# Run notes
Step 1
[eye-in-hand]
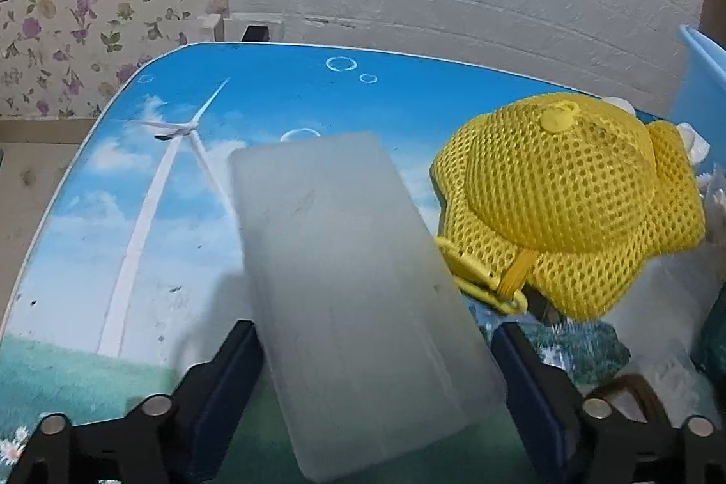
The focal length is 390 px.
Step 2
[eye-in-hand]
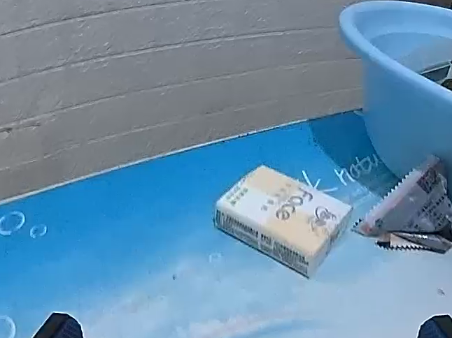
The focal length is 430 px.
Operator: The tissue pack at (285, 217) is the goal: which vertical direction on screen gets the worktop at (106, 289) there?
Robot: Up.
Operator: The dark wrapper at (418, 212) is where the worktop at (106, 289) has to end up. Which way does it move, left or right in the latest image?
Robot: Right.
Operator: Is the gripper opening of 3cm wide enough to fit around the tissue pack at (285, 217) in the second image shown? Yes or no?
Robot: No.
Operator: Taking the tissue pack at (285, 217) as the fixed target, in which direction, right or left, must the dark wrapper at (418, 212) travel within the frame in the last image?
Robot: Left.
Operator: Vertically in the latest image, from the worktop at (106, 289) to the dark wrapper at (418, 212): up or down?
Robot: Up.
